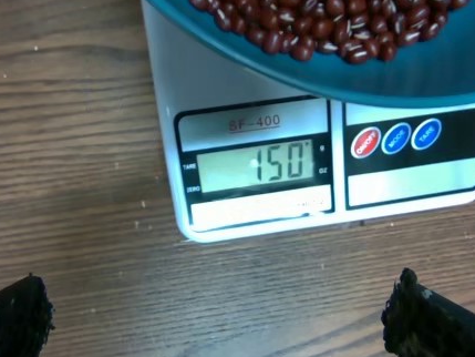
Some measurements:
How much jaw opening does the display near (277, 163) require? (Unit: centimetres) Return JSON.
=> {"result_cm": 1.8}
